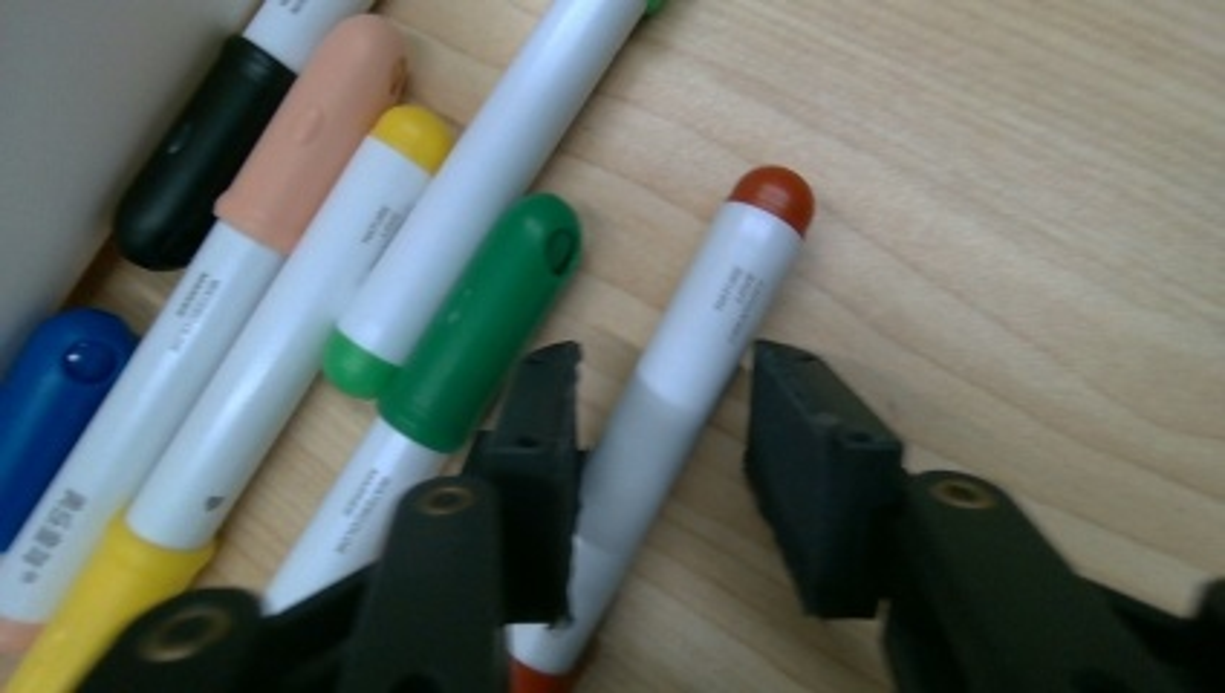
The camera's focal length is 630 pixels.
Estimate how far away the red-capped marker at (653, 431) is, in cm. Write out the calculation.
Real size ≈ 1.3 cm
Edges: (617, 412), (688, 450)
Size in pixels = √((688 − 617)² + (450 − 412)²) = 81 px
Distance from the camera = focal length × real size ÷ size in pixels = 630 × 1.3 ÷ 81 = 10.1 cm
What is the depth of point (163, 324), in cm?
11.2
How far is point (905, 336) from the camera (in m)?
0.109
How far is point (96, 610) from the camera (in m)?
0.108
